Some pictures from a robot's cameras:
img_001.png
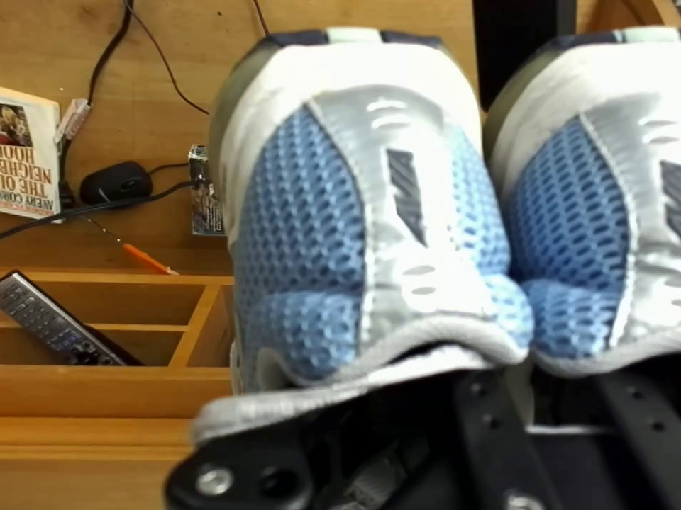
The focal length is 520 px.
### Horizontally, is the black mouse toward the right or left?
left

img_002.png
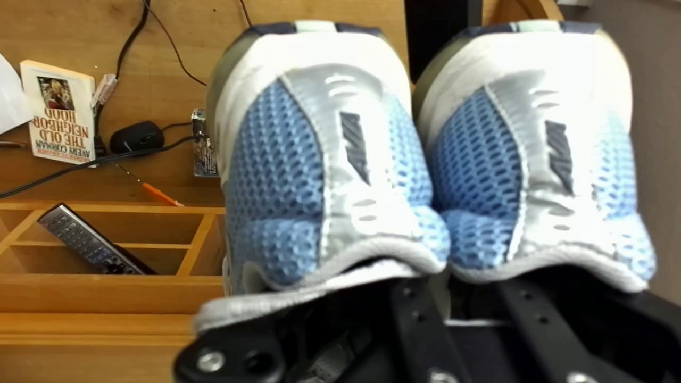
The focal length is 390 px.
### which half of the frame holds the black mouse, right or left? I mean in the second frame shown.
left

